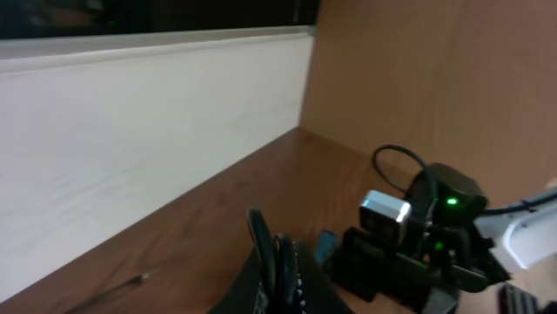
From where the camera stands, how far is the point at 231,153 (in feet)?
2.777

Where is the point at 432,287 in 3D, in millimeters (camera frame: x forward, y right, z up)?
(260, 141, -120)

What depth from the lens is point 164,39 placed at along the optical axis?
53.3cm

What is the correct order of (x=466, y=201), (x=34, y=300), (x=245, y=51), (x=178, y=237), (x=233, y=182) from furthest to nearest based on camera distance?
1. (x=233, y=182)
2. (x=245, y=51)
3. (x=178, y=237)
4. (x=34, y=300)
5. (x=466, y=201)

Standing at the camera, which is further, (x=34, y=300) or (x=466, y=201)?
(x=34, y=300)

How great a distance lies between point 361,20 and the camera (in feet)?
2.949

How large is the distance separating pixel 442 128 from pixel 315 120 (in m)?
0.446

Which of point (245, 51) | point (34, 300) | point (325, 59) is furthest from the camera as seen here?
point (325, 59)

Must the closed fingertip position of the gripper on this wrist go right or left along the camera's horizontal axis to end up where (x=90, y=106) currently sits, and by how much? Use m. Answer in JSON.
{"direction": "left", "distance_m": 0.300}

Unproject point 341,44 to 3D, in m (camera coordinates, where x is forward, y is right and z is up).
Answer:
(0.960, 0.208, 0.382)

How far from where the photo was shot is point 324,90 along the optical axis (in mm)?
1055

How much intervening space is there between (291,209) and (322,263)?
18.05 inches

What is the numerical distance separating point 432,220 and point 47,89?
0.527 metres

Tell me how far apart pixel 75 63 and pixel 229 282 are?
0.448 meters

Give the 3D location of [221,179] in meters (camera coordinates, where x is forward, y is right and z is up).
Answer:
(0.814, -0.170, -0.063)

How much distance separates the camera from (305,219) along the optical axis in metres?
0.725

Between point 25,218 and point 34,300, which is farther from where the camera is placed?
point 34,300

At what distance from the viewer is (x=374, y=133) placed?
40.27 inches

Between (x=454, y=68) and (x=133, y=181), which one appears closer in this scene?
(x=133, y=181)

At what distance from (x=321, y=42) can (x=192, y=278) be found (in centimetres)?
84.0

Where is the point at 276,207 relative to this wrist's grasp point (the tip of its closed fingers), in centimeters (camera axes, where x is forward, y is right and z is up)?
(65.2, -1.0, -9.7)

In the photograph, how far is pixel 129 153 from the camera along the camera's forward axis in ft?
1.768

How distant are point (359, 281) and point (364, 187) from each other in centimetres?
60.1

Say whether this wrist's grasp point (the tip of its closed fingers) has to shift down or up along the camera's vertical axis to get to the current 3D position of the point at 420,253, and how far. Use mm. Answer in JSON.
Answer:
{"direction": "down", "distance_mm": 68}

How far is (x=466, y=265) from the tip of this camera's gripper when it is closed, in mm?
322

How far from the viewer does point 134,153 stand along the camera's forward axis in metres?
0.550

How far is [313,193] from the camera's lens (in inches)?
32.43
